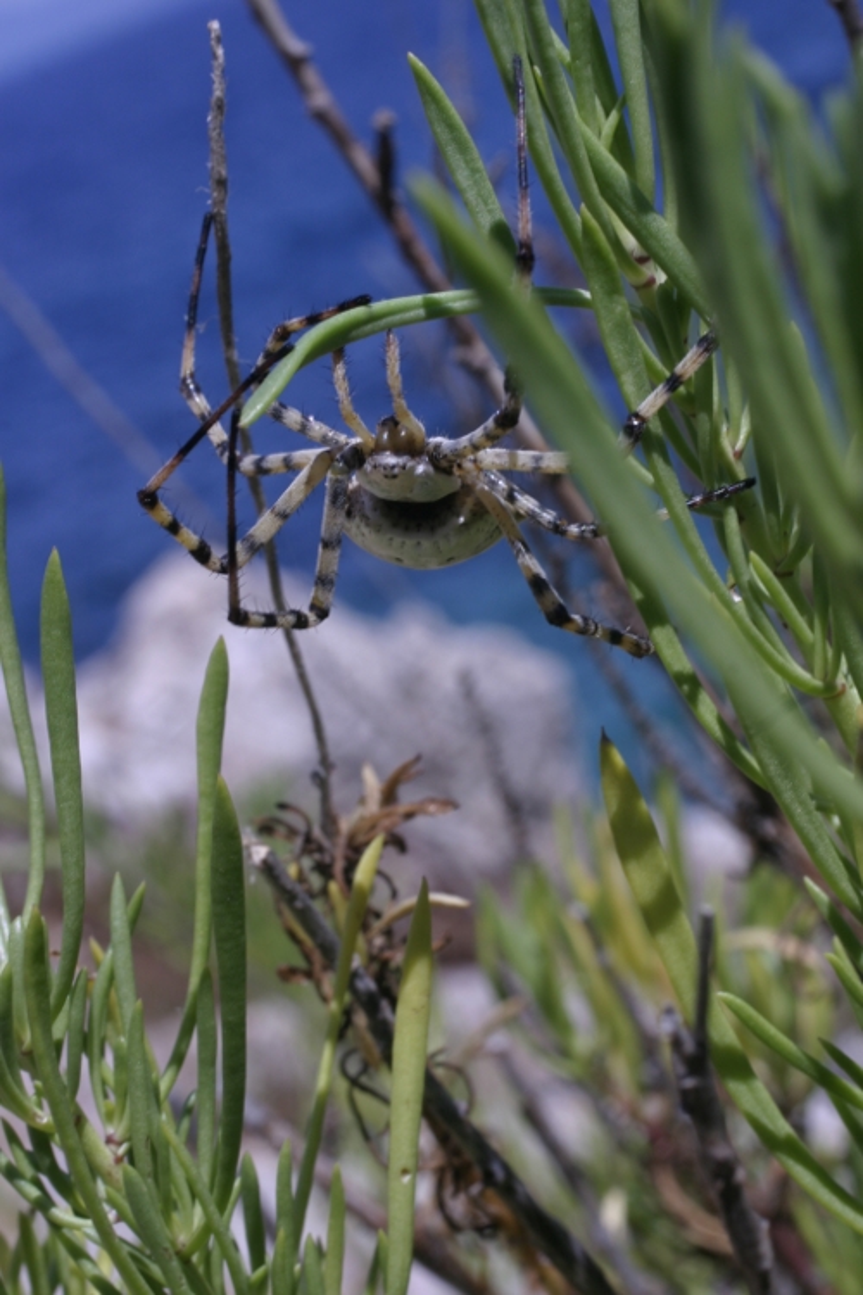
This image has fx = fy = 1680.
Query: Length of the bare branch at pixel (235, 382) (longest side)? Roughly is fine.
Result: around 7 cm
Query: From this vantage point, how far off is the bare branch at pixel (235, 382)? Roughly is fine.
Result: around 15 cm
